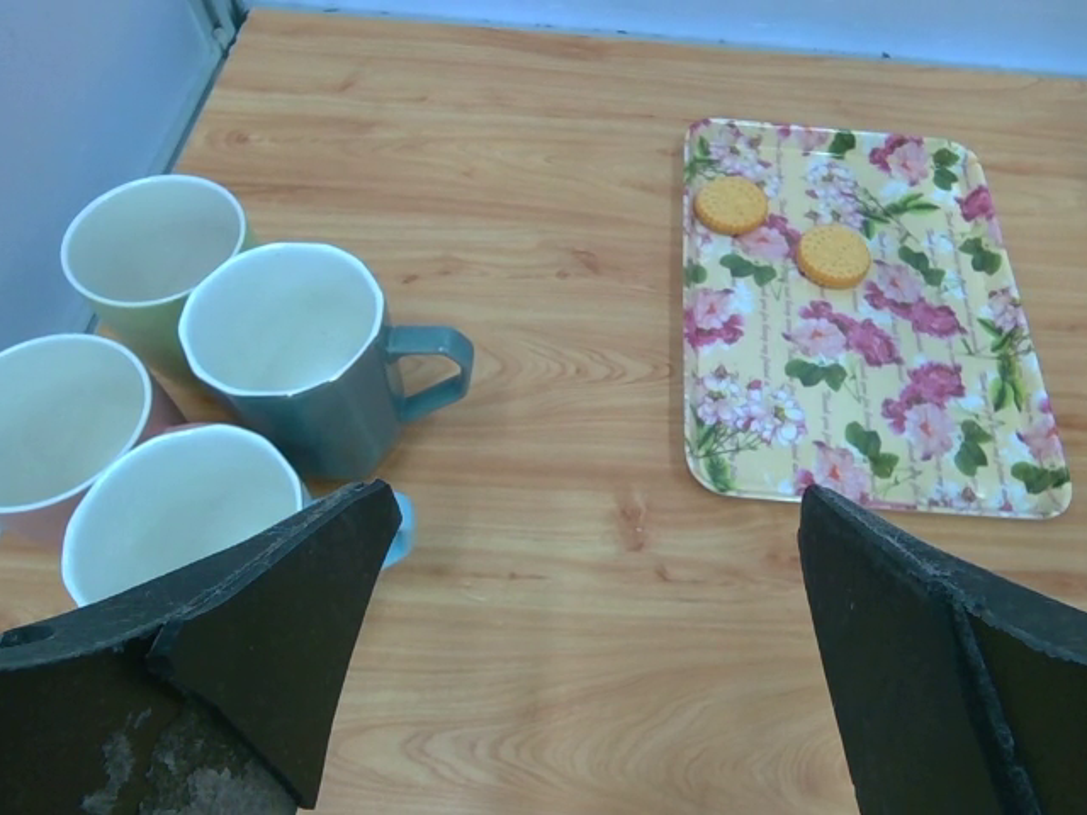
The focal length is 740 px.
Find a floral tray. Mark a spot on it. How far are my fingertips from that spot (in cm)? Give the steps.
Where the fingertips would meet: at (587, 501), depth ~ 14.9 cm
Floral tray: at (868, 389), depth ~ 43.4 cm
Ahead = object depth - fingertip depth = 43.4 - 14.9 = 28.5 cm
Right of the fingertips ~ 16.4 cm
Down from the fingertips ~ -3.3 cm
Distance = sqrt(ahead**2 + right**2 + down**2) = sqrt(28.5**2 + 16.4**2 + (-3.3)**2) = 33.0 cm
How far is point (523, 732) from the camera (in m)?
0.337
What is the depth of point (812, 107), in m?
0.565
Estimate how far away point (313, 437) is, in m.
0.328
